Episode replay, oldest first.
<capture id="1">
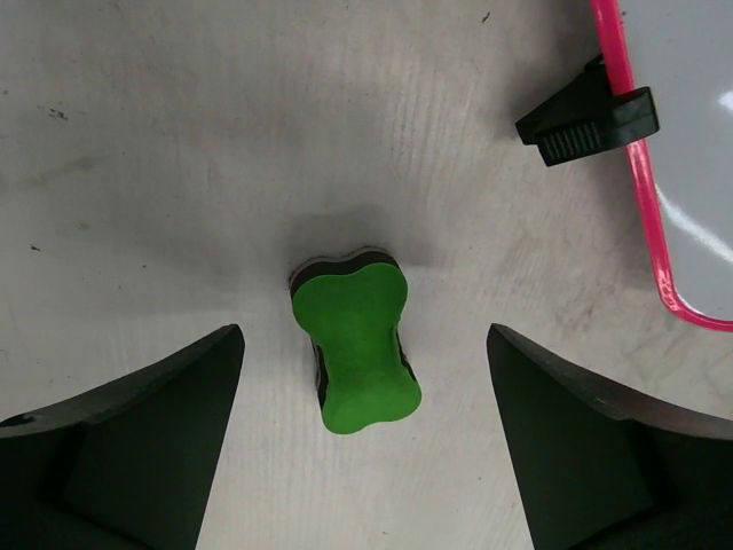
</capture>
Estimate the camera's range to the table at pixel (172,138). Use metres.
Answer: 0.133 m
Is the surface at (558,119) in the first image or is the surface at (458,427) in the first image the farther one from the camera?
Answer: the surface at (458,427) in the first image
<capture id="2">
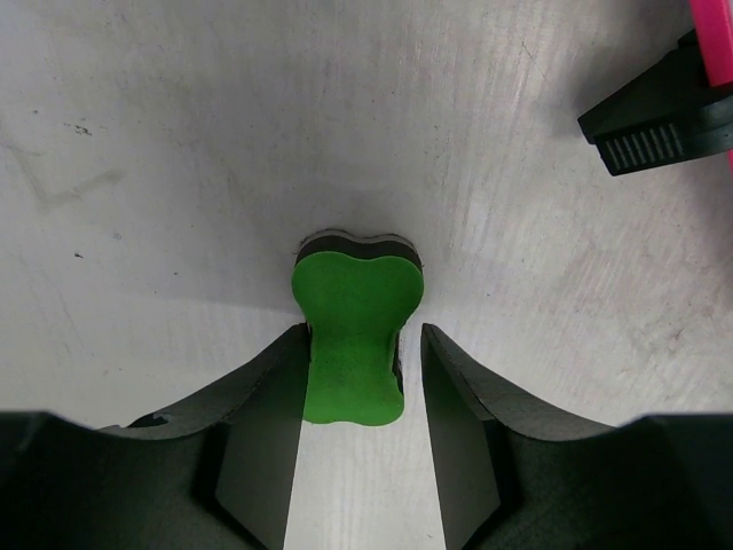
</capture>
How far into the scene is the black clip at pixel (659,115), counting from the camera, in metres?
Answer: 0.096 m
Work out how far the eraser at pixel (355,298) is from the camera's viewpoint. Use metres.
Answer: 0.133 m
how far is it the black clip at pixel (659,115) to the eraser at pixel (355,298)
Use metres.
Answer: 0.087 m
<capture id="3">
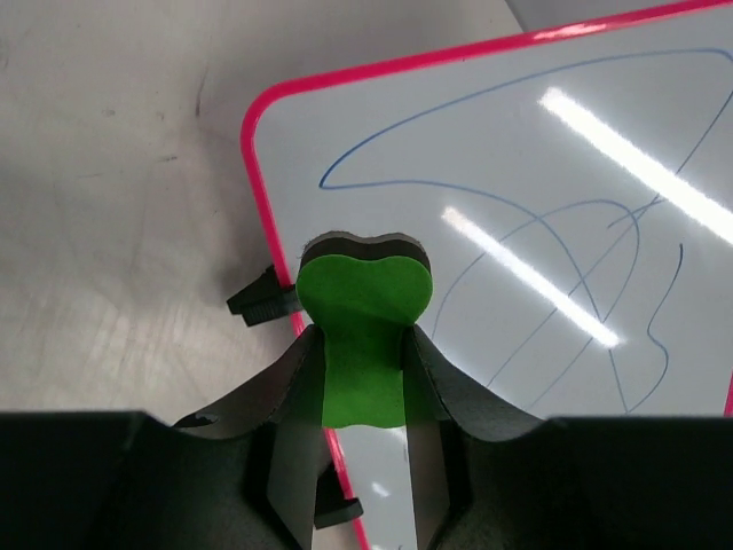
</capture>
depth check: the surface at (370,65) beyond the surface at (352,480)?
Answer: no
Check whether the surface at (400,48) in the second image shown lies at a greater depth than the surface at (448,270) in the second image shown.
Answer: no
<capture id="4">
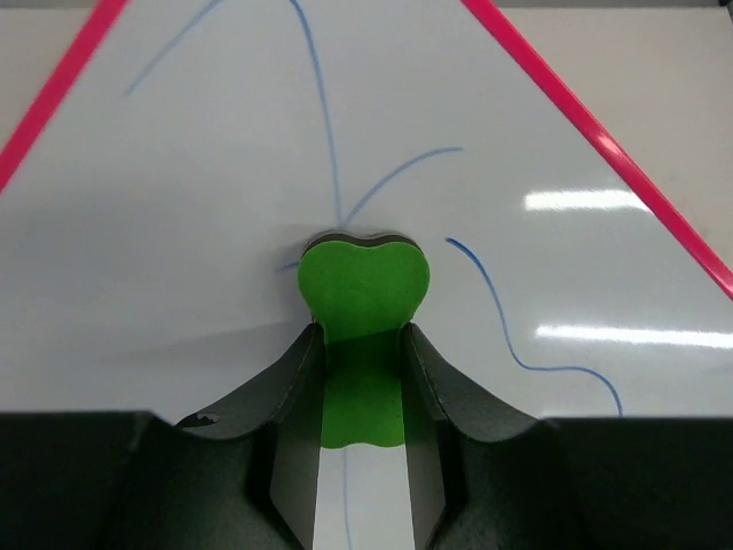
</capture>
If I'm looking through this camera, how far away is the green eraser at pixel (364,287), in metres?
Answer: 0.132 m
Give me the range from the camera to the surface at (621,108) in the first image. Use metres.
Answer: 0.120 m
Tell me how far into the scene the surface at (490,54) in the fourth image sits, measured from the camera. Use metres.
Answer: 0.131 m
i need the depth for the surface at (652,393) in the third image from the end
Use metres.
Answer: 0.183 m
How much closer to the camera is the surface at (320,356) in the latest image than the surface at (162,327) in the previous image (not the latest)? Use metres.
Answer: 0.082 m
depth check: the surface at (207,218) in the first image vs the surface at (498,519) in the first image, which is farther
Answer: the surface at (498,519) in the first image
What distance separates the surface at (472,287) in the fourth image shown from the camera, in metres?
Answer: 0.149 m
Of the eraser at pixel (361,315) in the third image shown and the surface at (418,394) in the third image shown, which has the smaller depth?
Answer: the surface at (418,394) in the third image shown
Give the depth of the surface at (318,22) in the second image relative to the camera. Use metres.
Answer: 0.111 m
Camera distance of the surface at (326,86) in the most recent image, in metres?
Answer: 0.129 m
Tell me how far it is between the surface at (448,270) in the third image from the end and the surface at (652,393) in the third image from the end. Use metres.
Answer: 0.107 m
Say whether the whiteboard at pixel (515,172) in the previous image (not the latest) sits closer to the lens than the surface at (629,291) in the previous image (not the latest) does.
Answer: yes
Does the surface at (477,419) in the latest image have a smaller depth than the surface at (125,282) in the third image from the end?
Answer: yes
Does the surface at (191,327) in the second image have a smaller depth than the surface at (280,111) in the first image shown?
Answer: no
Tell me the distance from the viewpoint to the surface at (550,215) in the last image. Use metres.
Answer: 0.144 m
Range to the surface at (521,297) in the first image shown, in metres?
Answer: 0.188 m
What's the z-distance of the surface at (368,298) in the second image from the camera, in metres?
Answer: 0.133 m
